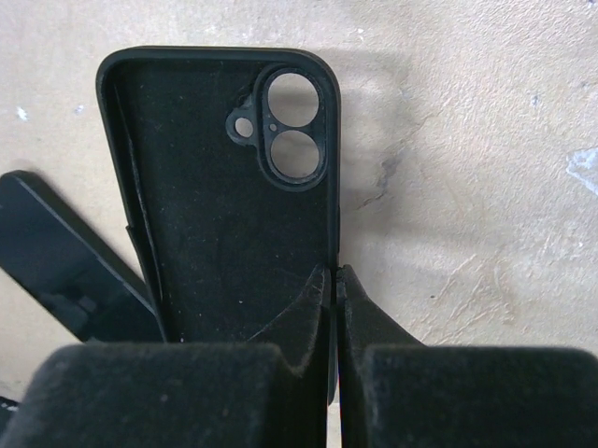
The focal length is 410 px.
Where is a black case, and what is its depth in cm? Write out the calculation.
Pixel: (233, 229)
Opposite edges: (121, 194), (337, 194)
Size in pixels = 337 - 121 = 216 px
Actual size: about 7.8 cm
Depth = focal length * actual size / size in pixels = 410 * 7.8 / 216 = 14.8 cm
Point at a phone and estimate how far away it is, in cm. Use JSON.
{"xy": [35, 237], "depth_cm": 22.2}
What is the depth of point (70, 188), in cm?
21.3
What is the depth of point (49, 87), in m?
0.19
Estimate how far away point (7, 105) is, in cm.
20.2
